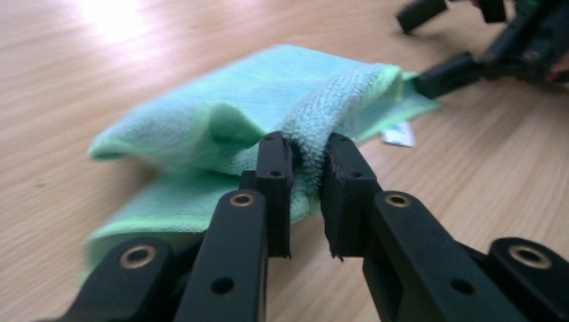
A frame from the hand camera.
To grasp the small white tag, the gripper must open about 2.4 cm.
Between the small white tag at pixel column 399, row 134 and the cloth at pixel column 269, row 113, the distance is 9.1 cm.
The distance between the camera and the small white tag comes out to 20.1 cm.
The range from the camera to the cloth is 19.2 cm.
